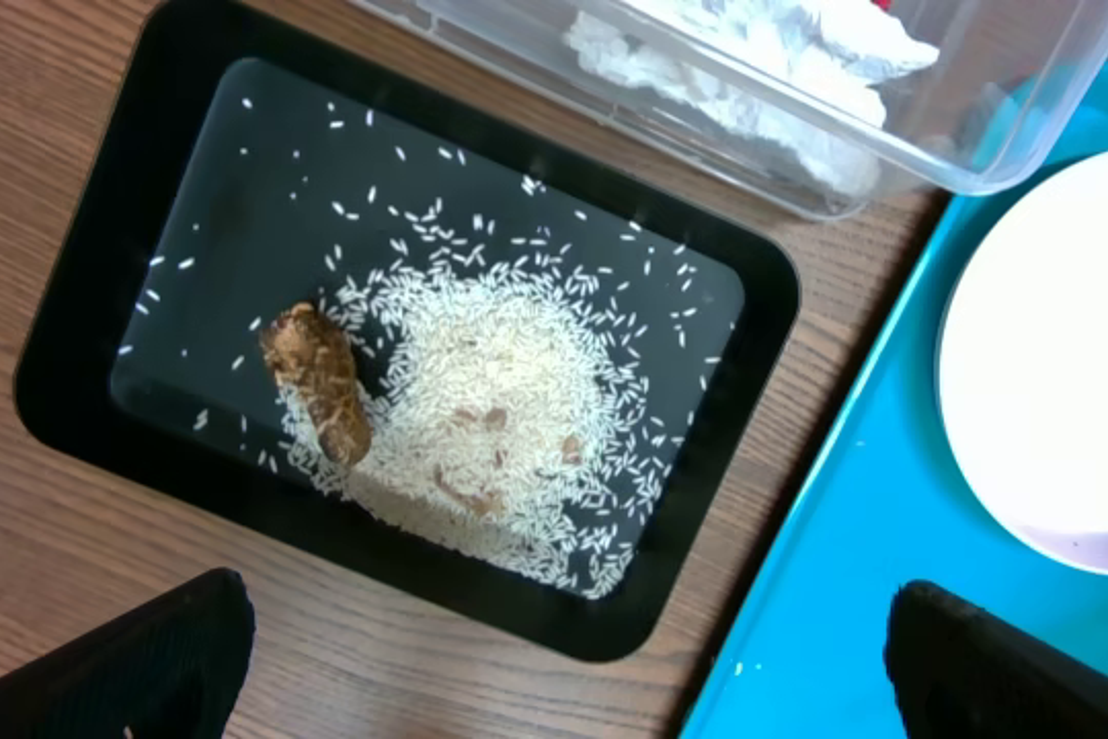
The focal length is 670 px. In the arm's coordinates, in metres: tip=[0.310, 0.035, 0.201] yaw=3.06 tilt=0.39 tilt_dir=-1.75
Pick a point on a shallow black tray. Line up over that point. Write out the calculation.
Shallow black tray: at (204, 33)
Going straight down, the gripper lands at: (551, 416)
Error right in the picture ≈ -0.138 m
Error up in the picture ≈ 0.154 m
Picture right, in the arm's axes = (cos(yaw), sin(yaw)) = (cos(3.06), sin(3.06)) = (-0.997, 0.082)
Picture up, in the arm's axes = (-sin(yaw), cos(yaw)) = (-0.082, -0.997)
Move = error right × picture right + error up × picture up = -0.138 × (-0.997, 0.082) + 0.154 × (-0.082, -0.997) = (0.125, -0.165) m
Goal = tip + move = (0.310, 0.035) + (0.125, -0.165) = (0.435, -0.130) m
Distance to move = √(0.125² + (-0.165)²) = 0.207 m
Lined up to begin with (within 0.02 m)? 0.207 ≥ 0.02, so no
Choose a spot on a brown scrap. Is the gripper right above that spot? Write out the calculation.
Brown scrap: at (304, 341)
Going straight down, the gripper lands at: (551, 416)
Error right in the picture ≈ -0.100 m
Error up in the picture ≈ 0.033 m
Picture right, in the arm's axes = (cos(yaw), sin(yaw)) = (cos(3.06), sin(3.06)) = (-0.997, 0.082)
Picture up, in the arm's axes = (-sin(yaw), cos(yaw)) = (-0.082, -0.997)
Move = error right × picture right + error up × picture up = -0.100 × (-0.997, 0.082) + 0.033 × (-0.082, -0.997) = (0.097, -0.041) m
Goal = tip + move = (0.310, 0.035) + (0.097, -0.041) = (0.407, -0.006) m
Distance to move = √(0.097² + (-0.041)²) = 0.105 m
Lined up (within 0.02 m)? 0.105 ≥ 0.02, so no
